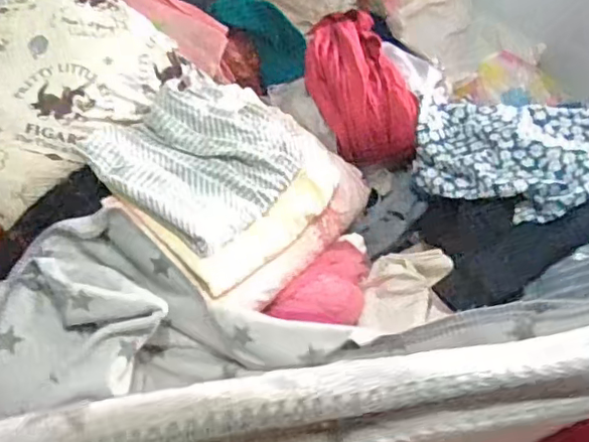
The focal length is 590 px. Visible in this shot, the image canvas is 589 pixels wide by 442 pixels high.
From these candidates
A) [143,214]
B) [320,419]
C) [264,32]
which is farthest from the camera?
[264,32]

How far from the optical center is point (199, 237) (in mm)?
923

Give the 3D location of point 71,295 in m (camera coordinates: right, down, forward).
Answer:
(-0.328, 0.110, 0.862)

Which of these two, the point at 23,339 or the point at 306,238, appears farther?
the point at 306,238

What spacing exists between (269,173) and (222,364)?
1.098 ft

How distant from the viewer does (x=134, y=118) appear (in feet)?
3.514

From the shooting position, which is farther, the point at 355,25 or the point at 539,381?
the point at 355,25

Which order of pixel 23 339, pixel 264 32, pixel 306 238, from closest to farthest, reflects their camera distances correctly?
pixel 23 339
pixel 306 238
pixel 264 32

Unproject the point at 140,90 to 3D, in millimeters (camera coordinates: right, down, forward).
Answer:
(-280, -237, 1071)

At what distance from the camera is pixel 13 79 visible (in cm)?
100.7

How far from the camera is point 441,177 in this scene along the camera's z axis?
1.078 metres

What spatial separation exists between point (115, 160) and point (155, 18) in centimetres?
41.4

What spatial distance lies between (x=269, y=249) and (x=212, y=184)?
145mm

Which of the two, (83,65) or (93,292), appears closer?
(93,292)

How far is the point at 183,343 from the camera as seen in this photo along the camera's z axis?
932 mm

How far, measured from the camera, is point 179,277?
93.7 cm

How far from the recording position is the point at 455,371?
0.260 m

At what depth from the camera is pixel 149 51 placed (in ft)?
3.494

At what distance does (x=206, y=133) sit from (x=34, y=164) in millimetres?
292

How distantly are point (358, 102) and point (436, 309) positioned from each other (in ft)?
1.461

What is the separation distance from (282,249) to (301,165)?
0.154 metres

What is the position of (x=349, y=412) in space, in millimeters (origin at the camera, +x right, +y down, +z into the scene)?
(23, 81, 247)

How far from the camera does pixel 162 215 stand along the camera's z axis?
3.051ft
